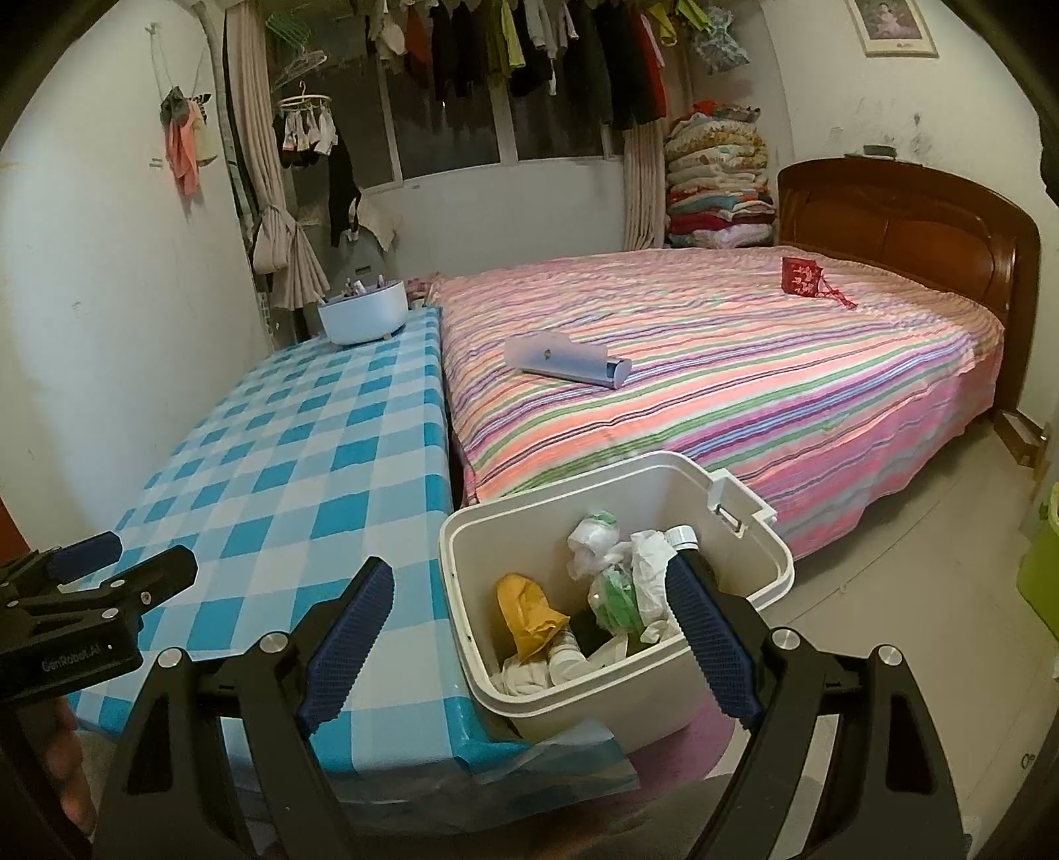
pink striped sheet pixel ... (760, 384)
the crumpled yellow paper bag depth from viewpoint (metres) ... 0.318
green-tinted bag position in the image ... (615, 595)
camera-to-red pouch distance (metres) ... 0.792
